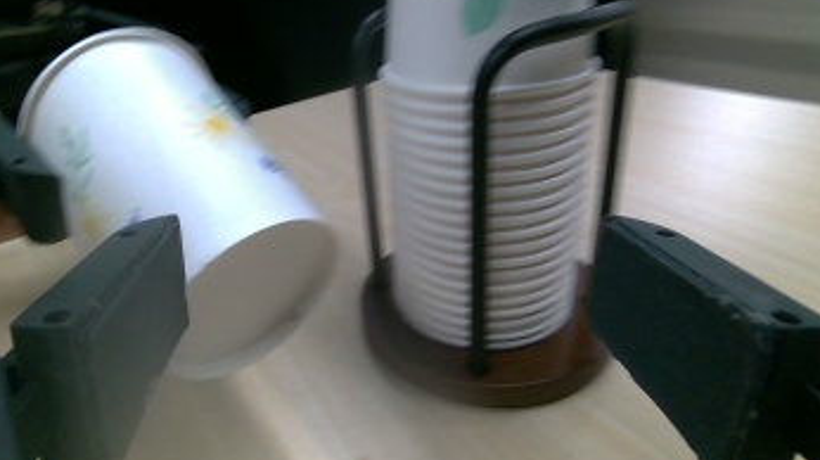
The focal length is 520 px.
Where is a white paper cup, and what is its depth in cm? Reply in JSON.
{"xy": [133, 124], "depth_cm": 13.0}
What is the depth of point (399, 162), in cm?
18.4
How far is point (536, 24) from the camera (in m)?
0.14
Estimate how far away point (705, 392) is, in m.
0.06
